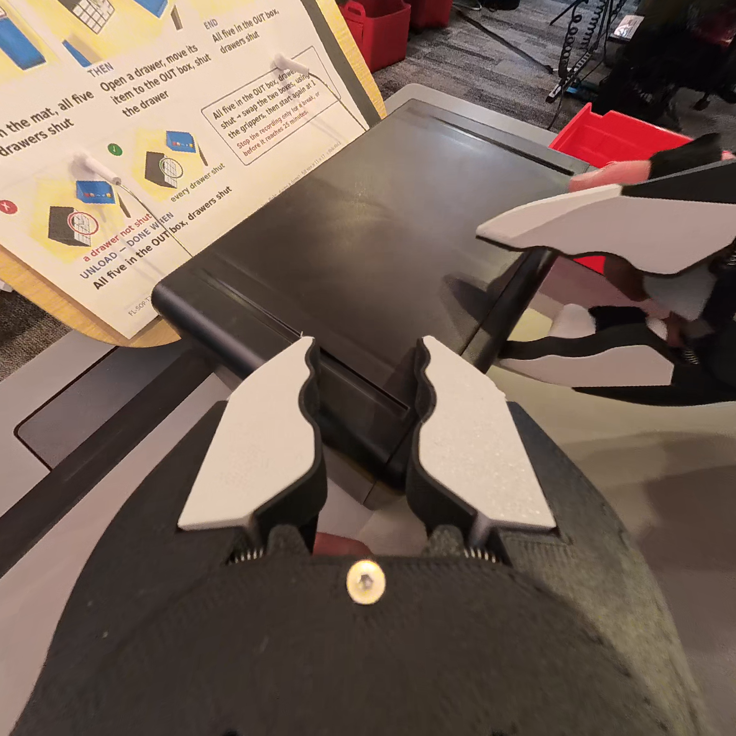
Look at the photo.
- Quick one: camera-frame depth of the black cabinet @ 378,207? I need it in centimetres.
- It's 18.9 cm away.
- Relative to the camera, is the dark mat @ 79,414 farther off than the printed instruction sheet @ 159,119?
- yes
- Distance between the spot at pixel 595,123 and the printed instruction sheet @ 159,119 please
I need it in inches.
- ~24.3 in
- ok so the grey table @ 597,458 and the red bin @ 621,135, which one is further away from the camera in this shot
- The red bin, by depth.
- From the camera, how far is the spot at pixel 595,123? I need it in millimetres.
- The spot at pixel 595,123 sits about 488 mm away.
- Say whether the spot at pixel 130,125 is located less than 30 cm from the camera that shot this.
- yes
